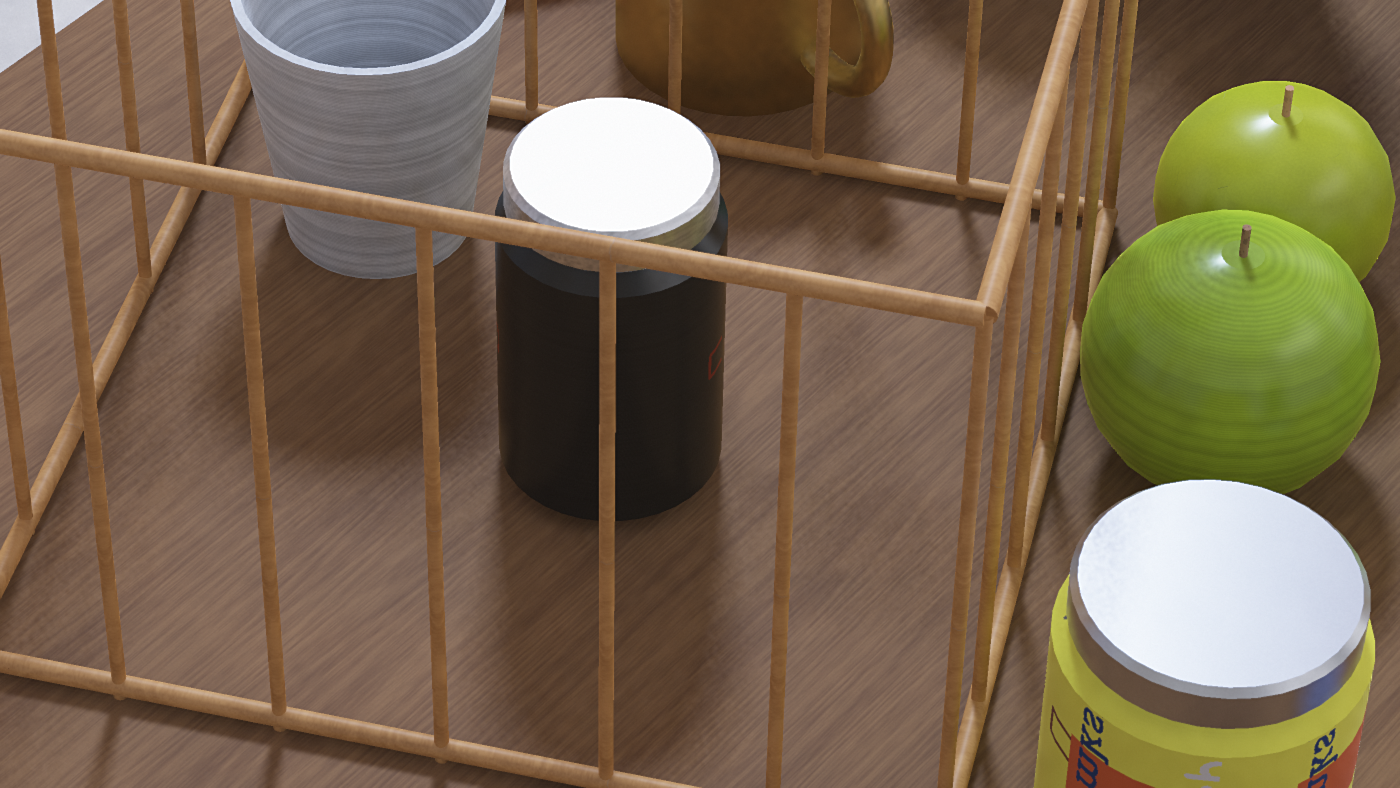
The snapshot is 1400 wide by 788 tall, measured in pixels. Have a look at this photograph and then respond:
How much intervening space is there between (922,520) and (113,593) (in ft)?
0.771

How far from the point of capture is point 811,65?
1368 millimetres

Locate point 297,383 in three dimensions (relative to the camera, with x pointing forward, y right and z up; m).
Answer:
(1.293, -0.118, 0.003)

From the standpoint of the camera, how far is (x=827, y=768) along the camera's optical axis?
1.189 metres

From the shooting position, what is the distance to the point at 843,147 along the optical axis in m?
1.373

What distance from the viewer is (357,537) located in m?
1.248

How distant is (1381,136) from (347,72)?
0.338 metres

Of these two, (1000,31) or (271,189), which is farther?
(1000,31)

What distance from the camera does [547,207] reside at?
3.878 feet

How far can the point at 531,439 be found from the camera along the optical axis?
1.236 metres

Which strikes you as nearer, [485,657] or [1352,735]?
[1352,735]

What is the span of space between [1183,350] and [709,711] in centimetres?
16.4

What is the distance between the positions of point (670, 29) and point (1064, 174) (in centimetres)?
13.2

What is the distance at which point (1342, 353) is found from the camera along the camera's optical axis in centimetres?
122.0

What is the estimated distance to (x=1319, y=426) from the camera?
1.221 metres

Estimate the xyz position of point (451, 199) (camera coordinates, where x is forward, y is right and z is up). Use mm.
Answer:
(1313, -74, 58)

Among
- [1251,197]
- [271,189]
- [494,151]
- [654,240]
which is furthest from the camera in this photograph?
[494,151]
